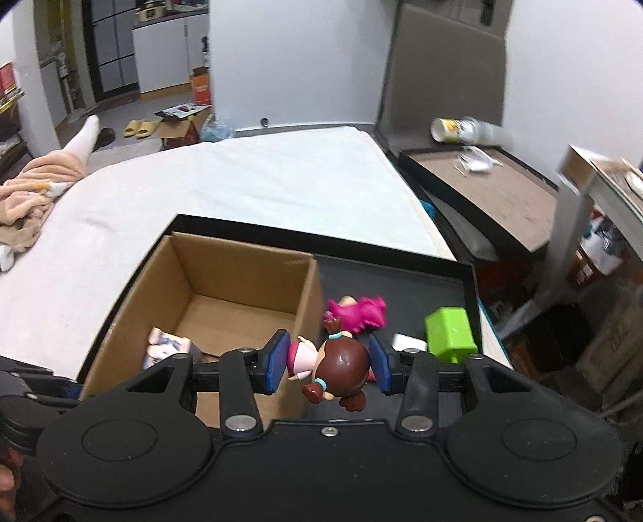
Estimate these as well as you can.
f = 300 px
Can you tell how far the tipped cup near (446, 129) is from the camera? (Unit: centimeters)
The camera is 66.0 centimeters from the tipped cup near (446, 129).
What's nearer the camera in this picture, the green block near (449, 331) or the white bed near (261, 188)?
The green block.
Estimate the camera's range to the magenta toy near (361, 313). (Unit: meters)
0.306 meters or so.
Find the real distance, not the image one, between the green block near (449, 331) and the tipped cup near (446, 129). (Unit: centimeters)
approx 58.5 centimeters
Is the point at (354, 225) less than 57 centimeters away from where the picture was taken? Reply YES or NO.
YES
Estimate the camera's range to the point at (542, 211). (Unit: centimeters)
I'd say 56.1 centimeters.
